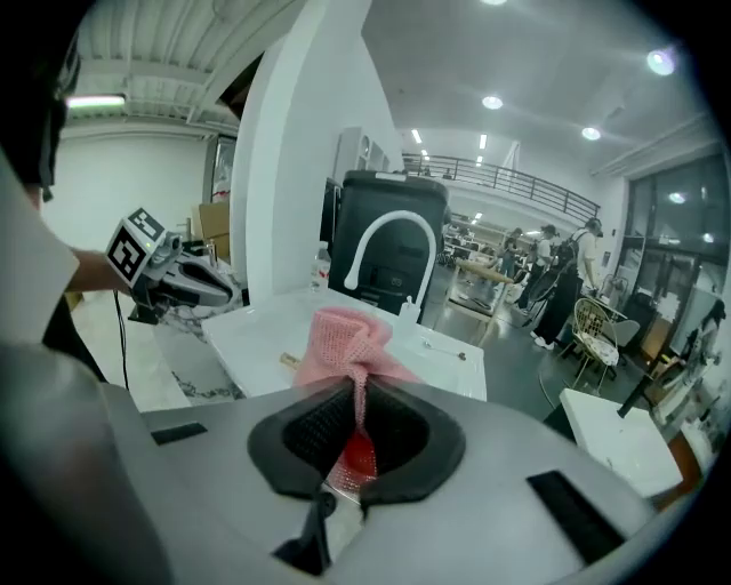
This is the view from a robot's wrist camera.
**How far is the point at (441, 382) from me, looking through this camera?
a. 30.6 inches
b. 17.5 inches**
b

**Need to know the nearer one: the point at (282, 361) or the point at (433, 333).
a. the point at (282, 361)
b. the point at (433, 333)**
a

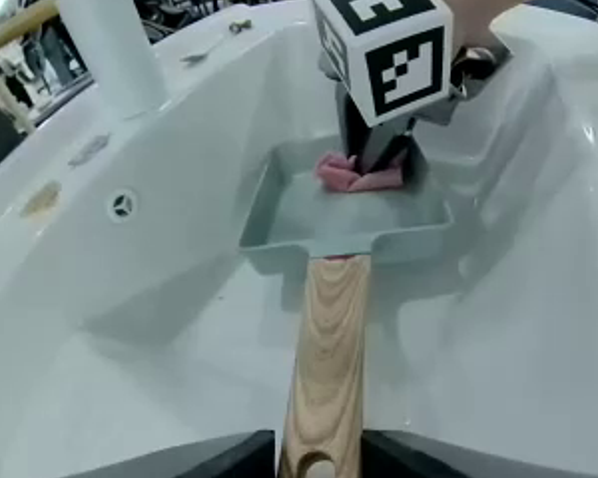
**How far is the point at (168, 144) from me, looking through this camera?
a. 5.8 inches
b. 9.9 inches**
b

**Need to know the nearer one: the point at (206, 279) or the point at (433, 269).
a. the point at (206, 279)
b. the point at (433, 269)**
b

